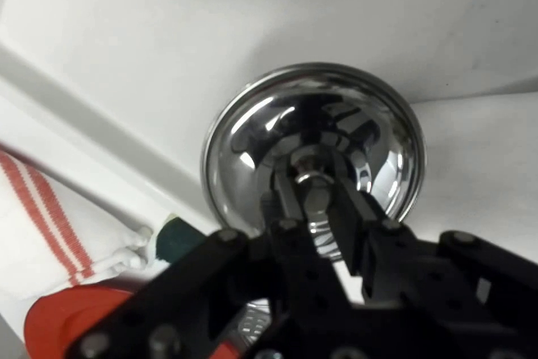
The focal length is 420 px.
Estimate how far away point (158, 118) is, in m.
0.276
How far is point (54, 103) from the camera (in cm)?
27.6
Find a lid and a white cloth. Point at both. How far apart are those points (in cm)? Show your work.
Lid: pixel (317, 104), depth ~ 17.1 cm
White cloth: pixel (47, 243), depth ~ 32.8 cm
Gap across the image ~ 20.2 cm
Depth gap = 32.8 - 17.1 = 15.7 cm
Total distance = sqrt(gap across the image**2 + depth gap**2) = sqrt(20.2**2 + 15.7**2) = 25.6 cm
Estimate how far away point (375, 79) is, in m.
0.171
